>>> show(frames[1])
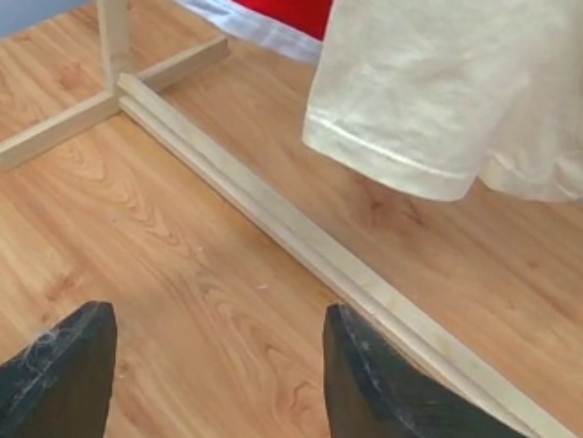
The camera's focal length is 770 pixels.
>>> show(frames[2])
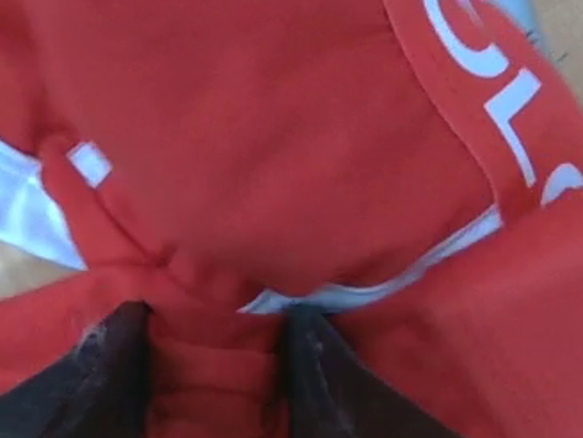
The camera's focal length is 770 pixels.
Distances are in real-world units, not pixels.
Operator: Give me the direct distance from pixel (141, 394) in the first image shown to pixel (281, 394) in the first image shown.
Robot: ~103 millimetres
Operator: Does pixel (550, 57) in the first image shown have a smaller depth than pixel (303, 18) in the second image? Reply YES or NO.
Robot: NO
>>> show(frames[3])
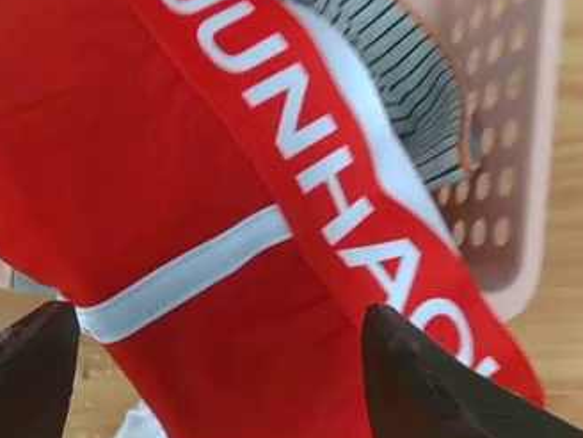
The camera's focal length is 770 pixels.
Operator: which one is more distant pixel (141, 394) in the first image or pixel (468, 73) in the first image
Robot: pixel (141, 394) in the first image
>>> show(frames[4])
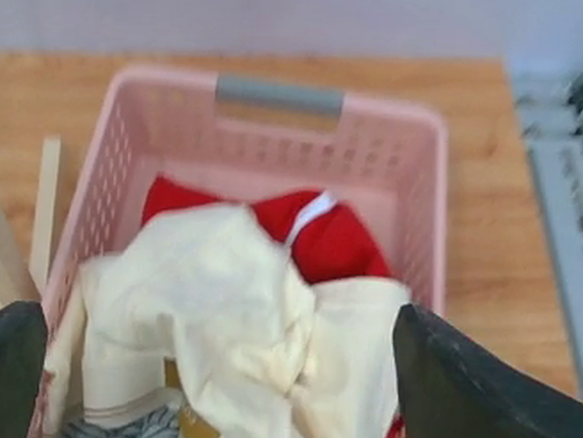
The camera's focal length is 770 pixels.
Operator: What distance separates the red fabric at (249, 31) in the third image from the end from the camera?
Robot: ~130 millimetres
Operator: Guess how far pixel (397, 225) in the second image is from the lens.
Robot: ~133 millimetres
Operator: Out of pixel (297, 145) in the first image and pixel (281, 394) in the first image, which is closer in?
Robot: pixel (281, 394) in the first image
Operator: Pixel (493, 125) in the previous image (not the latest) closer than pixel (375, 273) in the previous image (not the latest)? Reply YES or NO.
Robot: NO
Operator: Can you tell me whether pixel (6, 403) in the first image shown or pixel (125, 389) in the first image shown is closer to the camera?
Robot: pixel (6, 403) in the first image shown
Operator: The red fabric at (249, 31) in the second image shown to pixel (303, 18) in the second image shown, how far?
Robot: ~9 millimetres
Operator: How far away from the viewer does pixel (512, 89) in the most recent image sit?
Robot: ~624 millimetres
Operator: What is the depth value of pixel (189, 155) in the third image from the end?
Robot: ~132 millimetres
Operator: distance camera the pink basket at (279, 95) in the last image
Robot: ~475 millimetres
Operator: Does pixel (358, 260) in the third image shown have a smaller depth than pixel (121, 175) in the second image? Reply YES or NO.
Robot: NO
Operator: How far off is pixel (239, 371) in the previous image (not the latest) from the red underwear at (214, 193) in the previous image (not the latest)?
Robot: ~44 millimetres
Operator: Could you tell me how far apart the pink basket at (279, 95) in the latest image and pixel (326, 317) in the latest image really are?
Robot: ~161 millimetres
